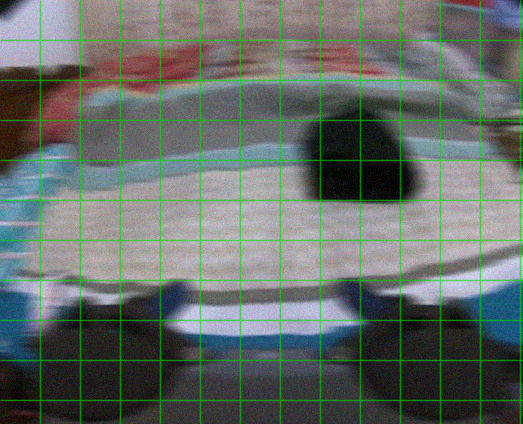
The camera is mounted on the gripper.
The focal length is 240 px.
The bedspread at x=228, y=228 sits 14.5 inches from the camera.
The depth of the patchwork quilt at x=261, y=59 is 33.4 inches.
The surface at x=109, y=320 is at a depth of 3.1 inches.
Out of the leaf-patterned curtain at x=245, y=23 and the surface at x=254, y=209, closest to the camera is the surface at x=254, y=209.
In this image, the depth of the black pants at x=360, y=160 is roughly 13.5 inches.
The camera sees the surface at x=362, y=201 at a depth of 15.0 inches.
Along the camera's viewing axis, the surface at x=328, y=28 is 37.9 inches out.
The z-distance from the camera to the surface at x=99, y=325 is 2.6 inches.
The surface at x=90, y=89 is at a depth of 24.8 inches.
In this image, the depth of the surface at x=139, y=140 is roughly 23.9 inches.
